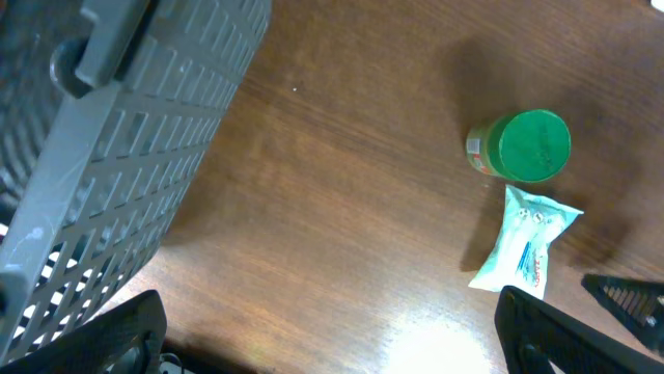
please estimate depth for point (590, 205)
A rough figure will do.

15 inches.

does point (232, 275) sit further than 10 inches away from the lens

Yes.

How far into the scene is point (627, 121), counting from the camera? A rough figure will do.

15 inches.

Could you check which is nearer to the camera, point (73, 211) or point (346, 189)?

Point (73, 211).

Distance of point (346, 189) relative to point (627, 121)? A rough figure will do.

13 inches.

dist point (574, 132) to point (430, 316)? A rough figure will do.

11 inches.

